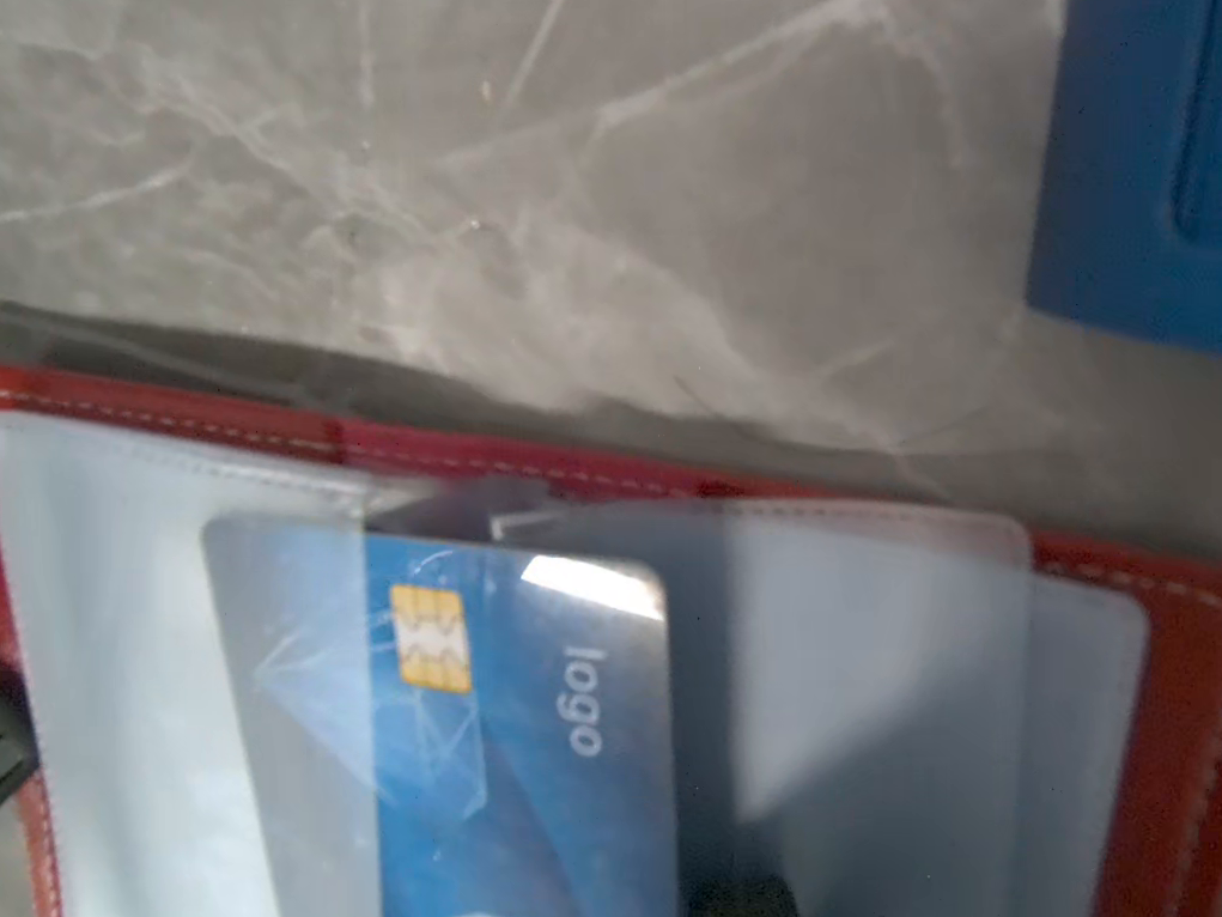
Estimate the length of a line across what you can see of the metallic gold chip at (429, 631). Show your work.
True span ~ 1.1 cm
Endpoints: (424, 587), (438, 691)
Span in pixels = sqrt((438 - 424)**2 + (691 - 587)**2) = 105 px
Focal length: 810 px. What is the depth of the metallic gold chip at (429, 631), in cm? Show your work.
Depth = focal length * true span / span in pixels = 810 * 1.1 / 105 = 8.5 cm
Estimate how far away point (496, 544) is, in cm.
8.6
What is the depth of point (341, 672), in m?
0.094
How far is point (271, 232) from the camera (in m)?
0.094
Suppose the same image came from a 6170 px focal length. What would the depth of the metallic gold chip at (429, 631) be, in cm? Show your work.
Depth = focal length * true span / span in pixels = 6170 * 1.1 / 105 = 64.6 cm
